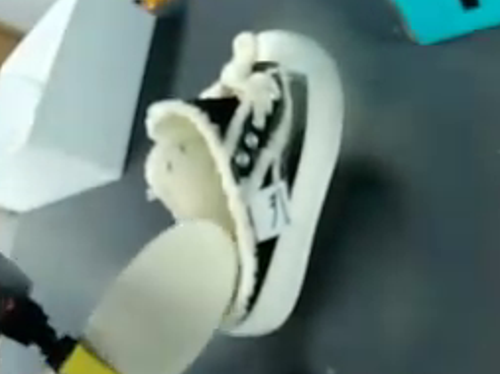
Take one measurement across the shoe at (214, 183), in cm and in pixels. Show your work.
Actual span ≈ 13.8 cm
Endpoints: (148, 183), (327, 183)
Span in the image = 327 − 148 = 179 px
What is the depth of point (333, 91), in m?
0.31
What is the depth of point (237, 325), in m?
0.30
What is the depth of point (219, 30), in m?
0.47
